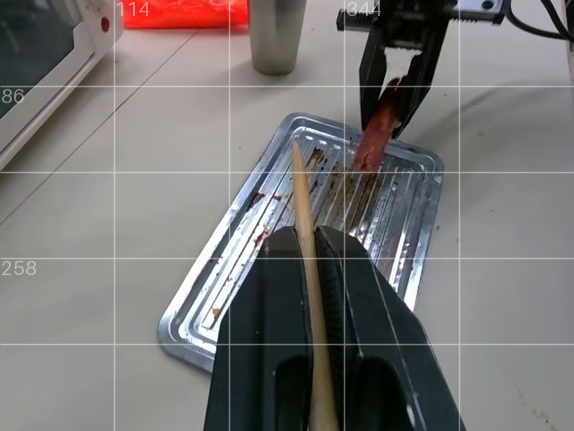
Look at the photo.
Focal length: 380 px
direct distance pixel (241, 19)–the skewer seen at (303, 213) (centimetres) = 39.1
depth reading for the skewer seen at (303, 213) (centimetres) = 10.6
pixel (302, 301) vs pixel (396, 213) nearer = pixel (302, 301)
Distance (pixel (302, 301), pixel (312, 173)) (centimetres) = 24.5
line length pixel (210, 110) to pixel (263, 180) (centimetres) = 10.5
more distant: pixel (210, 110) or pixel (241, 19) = pixel (241, 19)
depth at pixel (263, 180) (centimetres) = 29.7
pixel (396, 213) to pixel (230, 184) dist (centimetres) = 12.9
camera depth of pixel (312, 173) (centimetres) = 30.6
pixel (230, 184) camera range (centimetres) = 29.9
